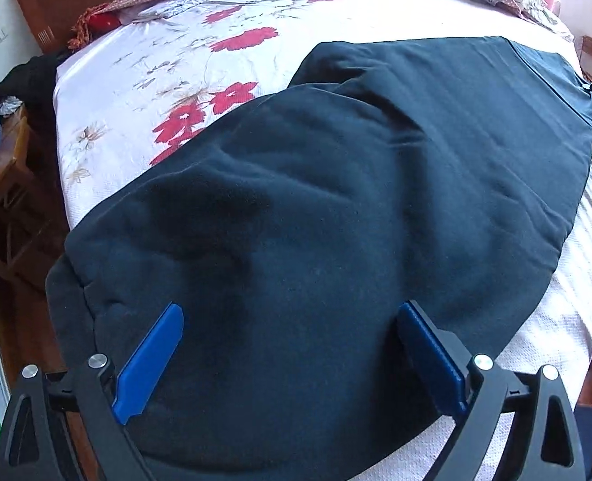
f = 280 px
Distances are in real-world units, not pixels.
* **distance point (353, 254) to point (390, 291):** 2.3 cm
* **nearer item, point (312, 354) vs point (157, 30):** Point (312, 354)
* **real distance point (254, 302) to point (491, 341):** 10.9 cm
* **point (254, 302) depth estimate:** 10.6 cm
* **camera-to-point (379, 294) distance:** 11.0 cm
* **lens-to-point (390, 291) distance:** 11.1 cm
